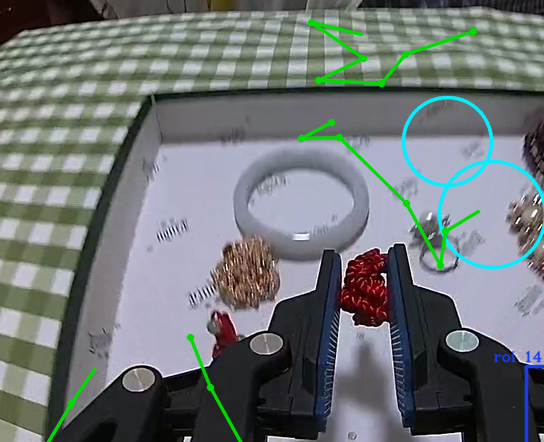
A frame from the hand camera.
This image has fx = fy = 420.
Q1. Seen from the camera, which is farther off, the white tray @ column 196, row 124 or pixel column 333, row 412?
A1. The white tray @ column 196, row 124.

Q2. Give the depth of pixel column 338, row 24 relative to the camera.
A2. Approximately 388 mm.

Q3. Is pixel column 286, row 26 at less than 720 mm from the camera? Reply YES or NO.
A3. YES.

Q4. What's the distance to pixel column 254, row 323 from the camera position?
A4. Approximately 179 mm.

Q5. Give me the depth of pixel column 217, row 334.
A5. Approximately 162 mm.

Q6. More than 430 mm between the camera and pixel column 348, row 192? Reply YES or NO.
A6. NO.

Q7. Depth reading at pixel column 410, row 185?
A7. Approximately 223 mm.

